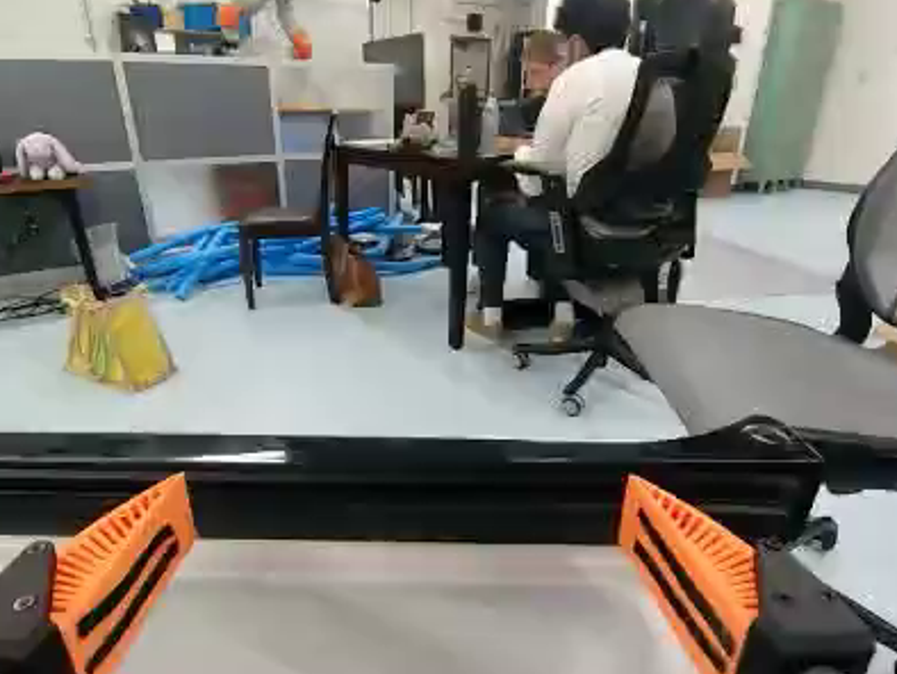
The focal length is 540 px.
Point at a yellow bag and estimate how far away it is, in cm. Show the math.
Location: (119, 347)
Edge pixels: (71, 337), (160, 337)
Apparent size = 160 - 71 = 89 px
Physical size ≈ 33.1 cm
Depth = focal length * physical size / apparent size = 540 * 33.1 / 89 = 200.8 cm
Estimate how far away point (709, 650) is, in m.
0.13
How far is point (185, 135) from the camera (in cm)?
327.0
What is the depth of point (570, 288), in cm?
197.0
